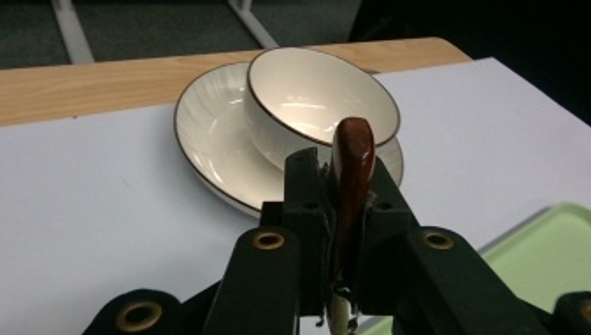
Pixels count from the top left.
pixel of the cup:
(321, 97)
